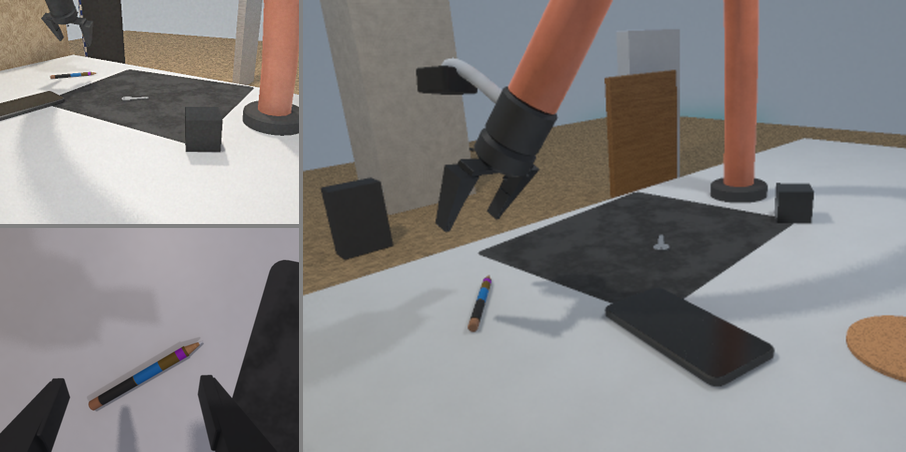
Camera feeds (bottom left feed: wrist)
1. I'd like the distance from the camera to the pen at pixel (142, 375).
199 millimeters
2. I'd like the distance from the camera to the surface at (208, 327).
198 millimeters
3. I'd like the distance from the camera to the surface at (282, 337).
188 millimeters
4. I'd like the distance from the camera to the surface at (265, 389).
192 millimeters
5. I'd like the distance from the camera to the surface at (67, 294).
217 millimeters
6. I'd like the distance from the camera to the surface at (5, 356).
230 millimeters
